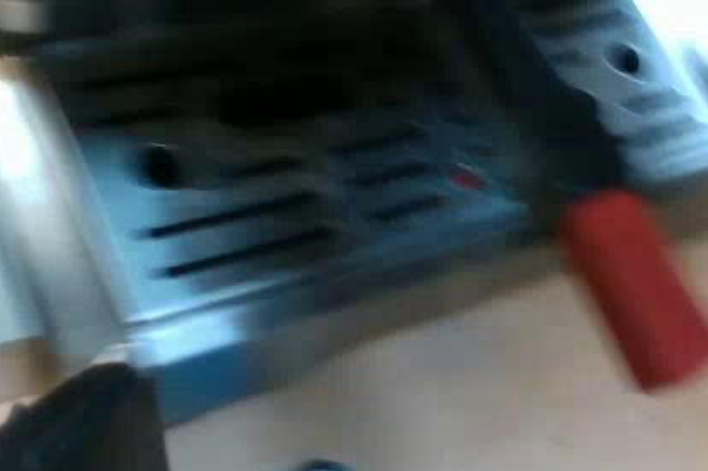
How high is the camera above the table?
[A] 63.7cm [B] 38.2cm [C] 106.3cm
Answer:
B
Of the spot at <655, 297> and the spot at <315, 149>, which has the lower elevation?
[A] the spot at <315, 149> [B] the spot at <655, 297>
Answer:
A
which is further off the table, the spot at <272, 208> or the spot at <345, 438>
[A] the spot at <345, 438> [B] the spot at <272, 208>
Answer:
B
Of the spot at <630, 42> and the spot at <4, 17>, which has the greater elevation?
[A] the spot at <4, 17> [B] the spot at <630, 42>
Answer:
A
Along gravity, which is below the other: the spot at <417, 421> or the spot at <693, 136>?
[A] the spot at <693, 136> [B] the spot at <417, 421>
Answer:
B
